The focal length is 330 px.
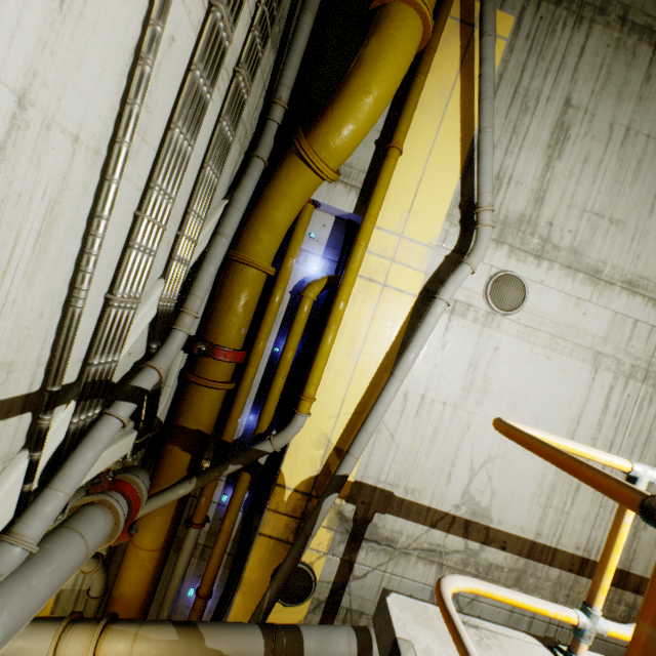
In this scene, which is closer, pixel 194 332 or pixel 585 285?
pixel 194 332

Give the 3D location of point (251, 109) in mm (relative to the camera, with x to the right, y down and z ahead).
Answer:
(-1186, -3398, 5094)

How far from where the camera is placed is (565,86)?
6.09 m

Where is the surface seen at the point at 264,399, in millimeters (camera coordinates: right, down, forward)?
(-1156, 1307, 6016)

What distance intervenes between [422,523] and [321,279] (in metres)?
4.88

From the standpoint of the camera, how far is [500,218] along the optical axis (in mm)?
6059

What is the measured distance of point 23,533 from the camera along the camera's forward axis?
107 inches

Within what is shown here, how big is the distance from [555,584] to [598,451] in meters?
6.43

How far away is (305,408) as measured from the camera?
553cm

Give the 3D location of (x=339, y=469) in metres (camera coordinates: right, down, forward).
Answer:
(0.20, 2.38, 5.50)

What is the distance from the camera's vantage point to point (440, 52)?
596cm

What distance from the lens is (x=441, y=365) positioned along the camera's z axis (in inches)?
238

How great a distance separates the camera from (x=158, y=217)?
338 cm

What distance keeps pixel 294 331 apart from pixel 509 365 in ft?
13.3

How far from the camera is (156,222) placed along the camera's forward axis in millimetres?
3324

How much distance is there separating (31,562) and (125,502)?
1222 millimetres

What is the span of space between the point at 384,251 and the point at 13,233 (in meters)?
4.98

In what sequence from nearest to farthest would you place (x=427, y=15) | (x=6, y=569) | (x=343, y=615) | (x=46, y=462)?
(x=6, y=569), (x=46, y=462), (x=427, y=15), (x=343, y=615)

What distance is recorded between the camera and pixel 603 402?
6.21 metres

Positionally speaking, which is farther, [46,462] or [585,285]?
[585,285]

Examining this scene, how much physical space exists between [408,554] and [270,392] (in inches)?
155

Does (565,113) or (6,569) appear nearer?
(6,569)

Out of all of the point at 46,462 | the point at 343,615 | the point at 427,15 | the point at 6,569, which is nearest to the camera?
the point at 6,569
